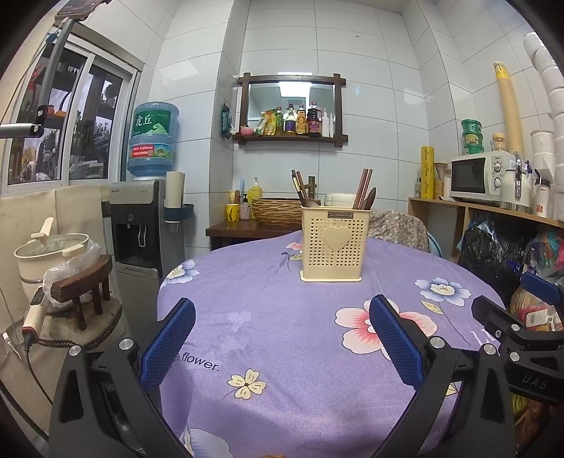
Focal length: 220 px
### Give me the range from the camera to the purple floral-clothed round desk at (282, 352).
23 cm

### Is distance camera to the surface at (263, 160) smaller than 200 cm? True or false?
true

### In this picture, how far from the camera is the surface at (265, 50)?
122 cm

### Depth estimate for the surface at (341, 88), please.
124 cm

### Has the surface at (365, 119) got more than 250 cm of space between it and the camera? True or false?
false

